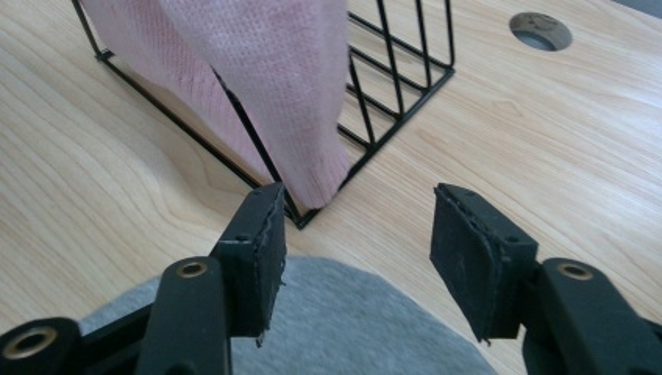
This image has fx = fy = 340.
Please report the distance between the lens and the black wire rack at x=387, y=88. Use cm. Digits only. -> 23.0
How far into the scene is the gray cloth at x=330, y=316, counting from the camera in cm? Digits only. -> 15.1
